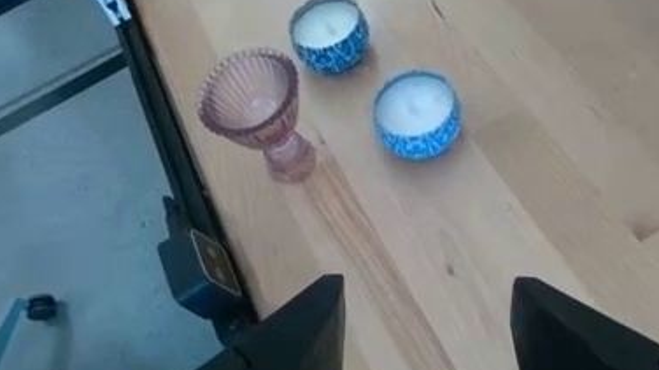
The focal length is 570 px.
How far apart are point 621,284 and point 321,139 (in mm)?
238

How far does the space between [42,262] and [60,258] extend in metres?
0.05

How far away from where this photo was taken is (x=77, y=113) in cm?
175.7

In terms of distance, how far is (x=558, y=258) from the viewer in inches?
13.75

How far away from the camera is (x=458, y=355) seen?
0.34 meters

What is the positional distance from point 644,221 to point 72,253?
1453 mm

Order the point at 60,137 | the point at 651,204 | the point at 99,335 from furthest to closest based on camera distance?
the point at 60,137 > the point at 99,335 > the point at 651,204

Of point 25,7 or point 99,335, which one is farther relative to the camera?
point 25,7

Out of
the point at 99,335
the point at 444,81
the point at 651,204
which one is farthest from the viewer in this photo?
the point at 99,335

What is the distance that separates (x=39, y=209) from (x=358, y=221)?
1454 millimetres

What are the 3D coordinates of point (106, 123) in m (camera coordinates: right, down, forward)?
(-0.636, -0.174, 1.704)

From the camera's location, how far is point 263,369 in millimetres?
68

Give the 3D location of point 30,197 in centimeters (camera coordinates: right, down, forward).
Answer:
(-82.0, 3.6, 164.6)

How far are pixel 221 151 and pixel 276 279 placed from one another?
126 mm

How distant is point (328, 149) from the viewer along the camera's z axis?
44.1cm

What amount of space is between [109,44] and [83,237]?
0.67 m

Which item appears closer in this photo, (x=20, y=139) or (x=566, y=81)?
(x=566, y=81)

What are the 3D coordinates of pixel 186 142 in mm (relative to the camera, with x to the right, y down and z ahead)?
(-118, -35, 490)

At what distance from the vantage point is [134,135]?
5.412ft

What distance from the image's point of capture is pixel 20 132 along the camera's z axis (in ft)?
5.86

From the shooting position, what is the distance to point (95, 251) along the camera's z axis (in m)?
1.49

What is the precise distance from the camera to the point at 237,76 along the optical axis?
1.258ft
